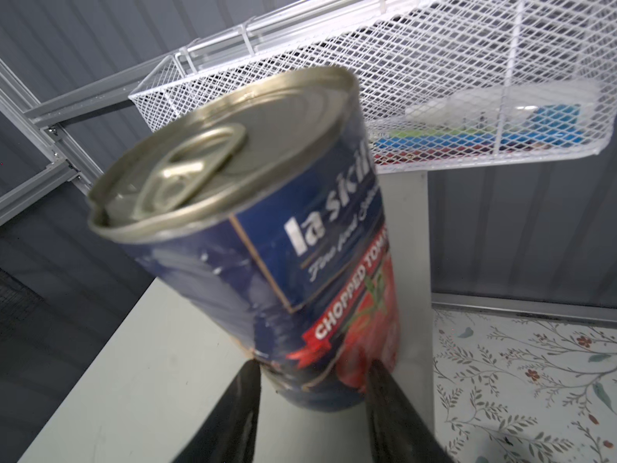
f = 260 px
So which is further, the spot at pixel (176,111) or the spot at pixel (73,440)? spot at pixel (176,111)
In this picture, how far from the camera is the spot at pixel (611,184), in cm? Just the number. 28.8
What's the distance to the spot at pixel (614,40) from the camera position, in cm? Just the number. 14.0
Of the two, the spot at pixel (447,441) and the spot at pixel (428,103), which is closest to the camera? spot at pixel (428,103)
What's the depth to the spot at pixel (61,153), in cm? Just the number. 55.0
